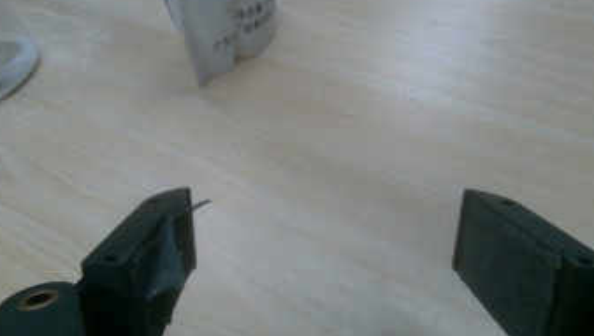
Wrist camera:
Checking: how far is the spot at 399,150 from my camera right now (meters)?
0.174 meters
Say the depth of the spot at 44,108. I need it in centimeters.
20.5 centimeters
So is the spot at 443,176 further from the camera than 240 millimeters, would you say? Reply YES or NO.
NO
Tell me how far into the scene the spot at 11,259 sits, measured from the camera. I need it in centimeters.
14.9 centimeters
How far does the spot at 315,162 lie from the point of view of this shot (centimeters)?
17.2 centimeters
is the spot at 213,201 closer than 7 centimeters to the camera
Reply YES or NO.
NO
